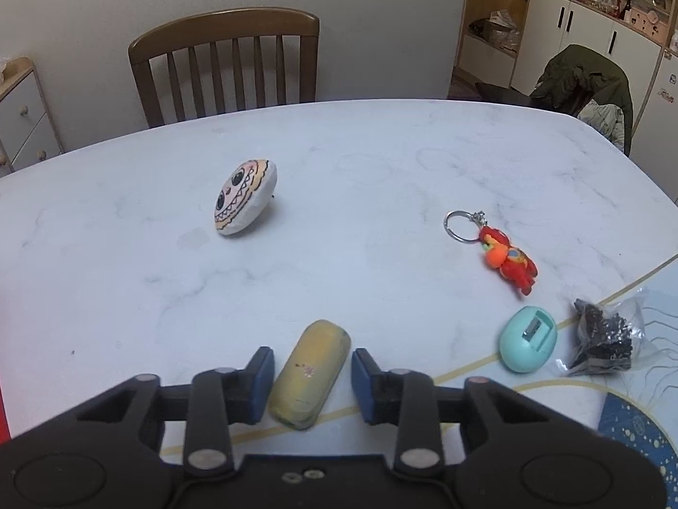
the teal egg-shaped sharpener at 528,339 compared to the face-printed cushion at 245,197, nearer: teal egg-shaped sharpener
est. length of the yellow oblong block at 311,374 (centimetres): 5
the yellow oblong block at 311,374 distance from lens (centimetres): 16
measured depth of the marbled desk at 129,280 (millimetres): 207
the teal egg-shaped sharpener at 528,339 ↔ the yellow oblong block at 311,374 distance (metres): 0.11
